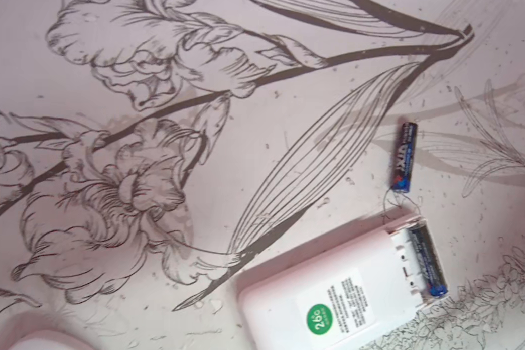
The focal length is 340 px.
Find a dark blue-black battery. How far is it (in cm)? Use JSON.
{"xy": [407, 135], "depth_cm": 21.8}
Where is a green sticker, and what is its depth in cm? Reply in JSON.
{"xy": [320, 315], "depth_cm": 18.8}
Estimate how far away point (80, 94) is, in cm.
18.2
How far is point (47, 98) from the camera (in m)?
0.178
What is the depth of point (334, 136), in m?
0.215
